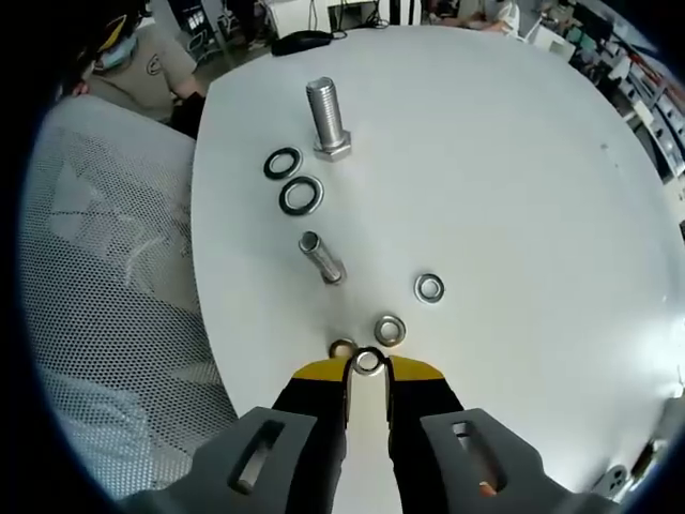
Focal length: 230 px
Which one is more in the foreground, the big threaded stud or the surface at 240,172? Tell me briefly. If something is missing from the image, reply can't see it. Closer: the big threaded stud
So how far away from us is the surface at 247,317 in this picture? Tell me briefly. About 14.2 centimeters.
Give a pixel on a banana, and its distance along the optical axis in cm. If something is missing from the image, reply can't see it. can't see it
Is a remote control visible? no
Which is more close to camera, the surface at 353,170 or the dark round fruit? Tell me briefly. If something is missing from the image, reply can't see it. can't see it
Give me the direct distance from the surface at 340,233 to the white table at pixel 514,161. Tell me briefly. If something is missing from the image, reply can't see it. I'd say 18.0 centimeters.
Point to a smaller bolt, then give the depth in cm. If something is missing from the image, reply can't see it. 320,257, 10.1 centimeters
